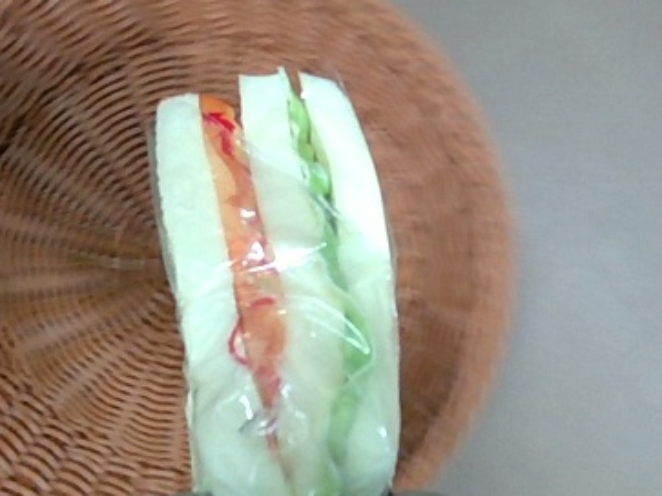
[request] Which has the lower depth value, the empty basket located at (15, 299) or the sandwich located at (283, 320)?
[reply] Of the empty basket located at (15, 299) and the sandwich located at (283, 320), nearest the camera position is the sandwich.
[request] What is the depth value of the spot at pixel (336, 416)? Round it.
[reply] The spot at pixel (336, 416) lies at roughly 13 centimetres from the camera.
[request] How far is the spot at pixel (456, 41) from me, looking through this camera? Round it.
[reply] The camera is separated from the spot at pixel (456, 41) by 35 centimetres.
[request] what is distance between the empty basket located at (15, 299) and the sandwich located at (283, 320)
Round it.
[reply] The vector from the empty basket located at (15, 299) to the sandwich located at (283, 320) has a length of 27 centimetres.
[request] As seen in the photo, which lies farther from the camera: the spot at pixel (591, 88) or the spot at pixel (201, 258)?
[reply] Between the spot at pixel (591, 88) and the spot at pixel (201, 258), the greater distance from the camera belongs to the spot at pixel (591, 88).
